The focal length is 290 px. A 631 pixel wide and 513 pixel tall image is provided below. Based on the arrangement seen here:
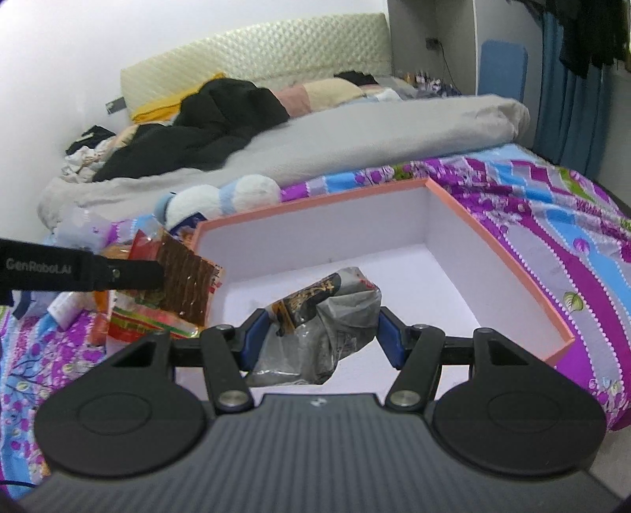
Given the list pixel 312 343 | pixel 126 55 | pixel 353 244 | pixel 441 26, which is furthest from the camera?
pixel 441 26

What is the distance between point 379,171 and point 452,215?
0.258 meters

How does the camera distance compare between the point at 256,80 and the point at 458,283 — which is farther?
the point at 256,80

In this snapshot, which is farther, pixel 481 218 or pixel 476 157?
pixel 476 157

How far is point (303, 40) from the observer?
5.060 ft

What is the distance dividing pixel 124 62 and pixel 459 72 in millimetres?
2317

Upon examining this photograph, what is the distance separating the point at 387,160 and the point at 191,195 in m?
0.441

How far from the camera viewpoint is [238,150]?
804 mm

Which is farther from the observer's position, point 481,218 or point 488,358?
point 481,218

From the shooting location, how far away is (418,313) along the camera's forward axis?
0.364 meters

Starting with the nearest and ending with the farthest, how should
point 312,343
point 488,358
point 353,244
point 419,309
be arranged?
point 488,358 < point 312,343 < point 419,309 < point 353,244

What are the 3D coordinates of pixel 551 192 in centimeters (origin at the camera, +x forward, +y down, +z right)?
(47.4, -10.9, 49.2)

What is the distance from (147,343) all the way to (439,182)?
0.584m

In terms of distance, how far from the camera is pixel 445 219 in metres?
0.378

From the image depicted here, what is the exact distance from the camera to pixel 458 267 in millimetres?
369

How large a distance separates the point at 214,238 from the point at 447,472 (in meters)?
0.412

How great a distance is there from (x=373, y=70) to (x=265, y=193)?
5.639 ft

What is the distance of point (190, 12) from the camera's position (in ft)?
4.324

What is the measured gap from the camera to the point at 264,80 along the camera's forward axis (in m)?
1.648

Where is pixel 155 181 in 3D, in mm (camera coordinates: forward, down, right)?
(674, -164, -437)

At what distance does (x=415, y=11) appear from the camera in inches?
59.73

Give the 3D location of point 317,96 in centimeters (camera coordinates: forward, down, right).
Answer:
(110.2, -60.4, -1.4)

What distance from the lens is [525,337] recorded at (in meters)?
0.232
